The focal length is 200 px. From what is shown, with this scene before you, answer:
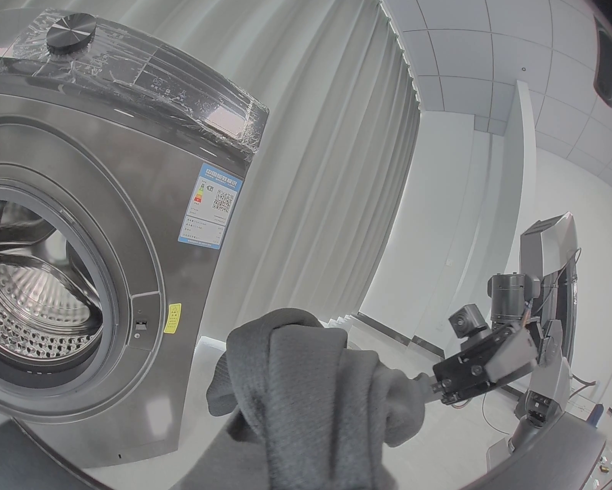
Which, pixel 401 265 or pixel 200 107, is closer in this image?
pixel 200 107

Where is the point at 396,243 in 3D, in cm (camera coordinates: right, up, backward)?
(109.2, 3.1, -230.9)

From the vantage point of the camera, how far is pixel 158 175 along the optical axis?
7.53 inches

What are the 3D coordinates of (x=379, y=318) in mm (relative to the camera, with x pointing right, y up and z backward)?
(915, -876, -2269)

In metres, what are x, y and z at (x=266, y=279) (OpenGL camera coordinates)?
(-0.207, -0.181, -1.023)

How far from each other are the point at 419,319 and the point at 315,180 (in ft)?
6.656

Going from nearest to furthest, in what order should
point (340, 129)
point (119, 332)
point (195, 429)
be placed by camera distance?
point (119, 332) < point (195, 429) < point (340, 129)

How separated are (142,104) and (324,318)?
5.732ft

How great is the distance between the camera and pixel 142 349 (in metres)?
0.219

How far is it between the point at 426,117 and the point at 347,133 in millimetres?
2087

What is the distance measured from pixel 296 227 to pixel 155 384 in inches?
35.03

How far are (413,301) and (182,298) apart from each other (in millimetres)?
2437

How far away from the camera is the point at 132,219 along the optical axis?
7.21 inches

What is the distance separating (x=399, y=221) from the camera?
232.3 cm

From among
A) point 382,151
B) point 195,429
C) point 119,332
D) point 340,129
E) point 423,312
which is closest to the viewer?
point 119,332

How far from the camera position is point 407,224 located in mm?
2276

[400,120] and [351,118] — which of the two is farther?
[400,120]

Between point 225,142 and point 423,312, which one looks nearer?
point 225,142

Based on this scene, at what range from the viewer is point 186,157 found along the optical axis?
21.1cm

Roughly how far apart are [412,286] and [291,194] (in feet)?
6.251

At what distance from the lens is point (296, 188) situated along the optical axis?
38.80 inches

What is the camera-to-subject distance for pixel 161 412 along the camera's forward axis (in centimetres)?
25.1

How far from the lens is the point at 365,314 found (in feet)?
7.753
